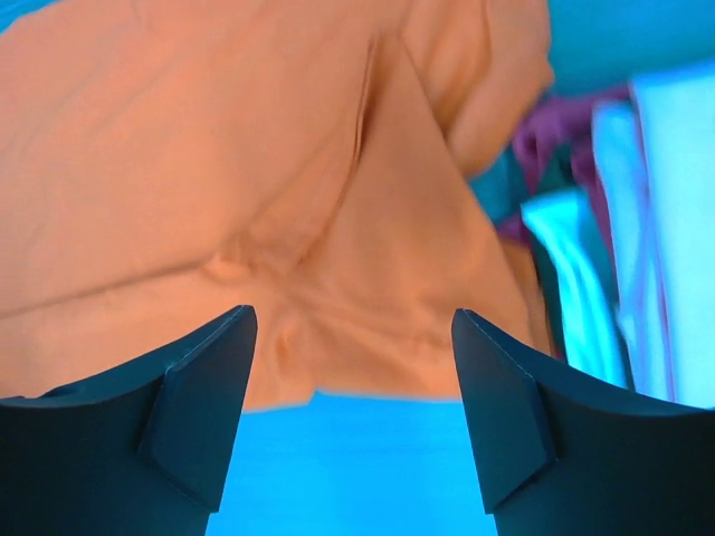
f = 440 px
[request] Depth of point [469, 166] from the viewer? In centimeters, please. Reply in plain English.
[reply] From where the picture was taken, point [469, 166] is about 24.0cm away.
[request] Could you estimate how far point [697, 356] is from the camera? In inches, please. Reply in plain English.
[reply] The distance from the camera to point [697, 356] is 6.0in.
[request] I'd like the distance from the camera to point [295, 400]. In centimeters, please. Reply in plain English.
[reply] From the lens, point [295, 400] is about 31.2cm away.
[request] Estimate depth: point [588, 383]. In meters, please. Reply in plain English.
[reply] The depth of point [588, 383] is 0.085m.
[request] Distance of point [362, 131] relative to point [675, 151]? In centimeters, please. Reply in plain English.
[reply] The distance from point [675, 151] to point [362, 131] is 16.2cm.
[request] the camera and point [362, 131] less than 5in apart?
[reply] No.
